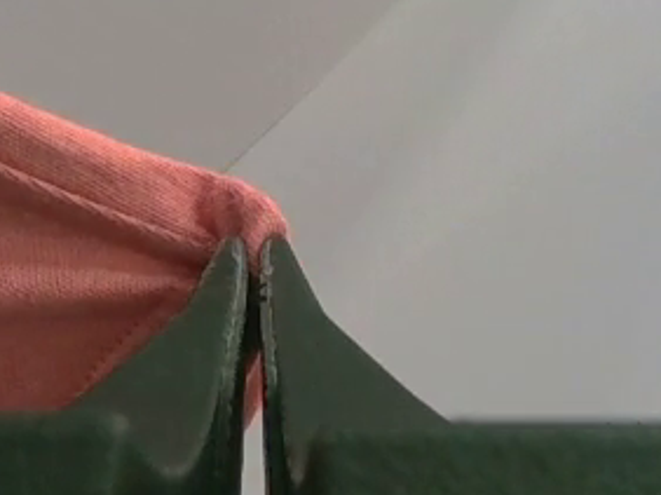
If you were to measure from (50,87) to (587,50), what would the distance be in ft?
1.363

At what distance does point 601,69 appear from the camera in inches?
19.20

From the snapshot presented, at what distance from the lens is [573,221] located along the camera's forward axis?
0.450 metres

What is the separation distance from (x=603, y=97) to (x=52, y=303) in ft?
1.253

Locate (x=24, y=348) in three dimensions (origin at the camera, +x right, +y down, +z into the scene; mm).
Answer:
(-53, 17, 158)

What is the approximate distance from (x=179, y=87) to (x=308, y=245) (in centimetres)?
19.3

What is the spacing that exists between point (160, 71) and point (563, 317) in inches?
16.11

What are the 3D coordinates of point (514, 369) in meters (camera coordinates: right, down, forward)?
(0.083, 0.054, 0.434)

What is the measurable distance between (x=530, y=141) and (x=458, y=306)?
0.099 meters

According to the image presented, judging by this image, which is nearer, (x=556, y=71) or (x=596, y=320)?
(x=596, y=320)

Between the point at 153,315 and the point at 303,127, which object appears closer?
the point at 153,315

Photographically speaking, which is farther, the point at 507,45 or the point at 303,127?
the point at 303,127

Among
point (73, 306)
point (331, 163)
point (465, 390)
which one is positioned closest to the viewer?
point (73, 306)

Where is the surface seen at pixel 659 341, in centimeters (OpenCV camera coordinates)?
(13.0, 3.6, 38.2)

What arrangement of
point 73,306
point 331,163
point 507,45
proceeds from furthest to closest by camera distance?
1. point 331,163
2. point 507,45
3. point 73,306

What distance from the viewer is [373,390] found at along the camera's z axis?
0.290 feet

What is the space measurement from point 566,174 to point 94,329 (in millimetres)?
354

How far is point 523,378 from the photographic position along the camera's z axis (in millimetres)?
426

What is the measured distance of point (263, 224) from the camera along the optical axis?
14.7 cm

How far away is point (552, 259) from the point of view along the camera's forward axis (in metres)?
0.449

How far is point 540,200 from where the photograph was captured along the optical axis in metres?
0.474

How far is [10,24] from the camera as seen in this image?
667 millimetres

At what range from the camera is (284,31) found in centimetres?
70.5
